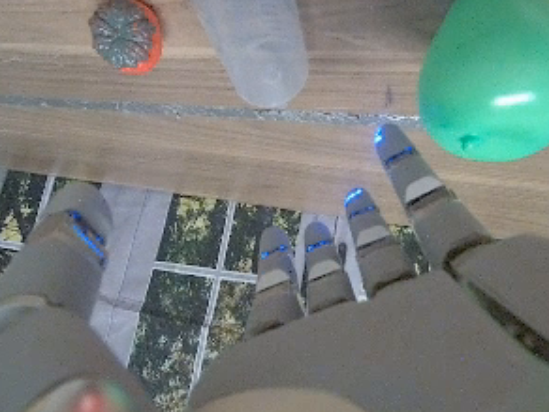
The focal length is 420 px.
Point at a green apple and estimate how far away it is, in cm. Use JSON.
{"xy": [504, 66], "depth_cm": 16.6}
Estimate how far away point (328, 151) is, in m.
0.41
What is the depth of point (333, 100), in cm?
32.1
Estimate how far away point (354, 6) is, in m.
0.23
